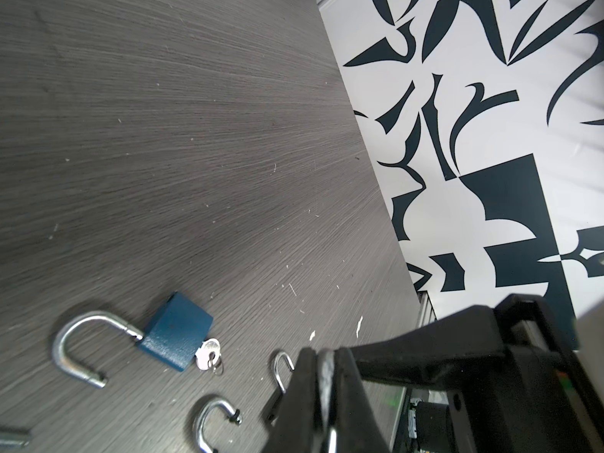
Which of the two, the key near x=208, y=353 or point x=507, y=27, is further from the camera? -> point x=507, y=27
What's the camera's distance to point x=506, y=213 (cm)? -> 52
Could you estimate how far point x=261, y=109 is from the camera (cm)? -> 32
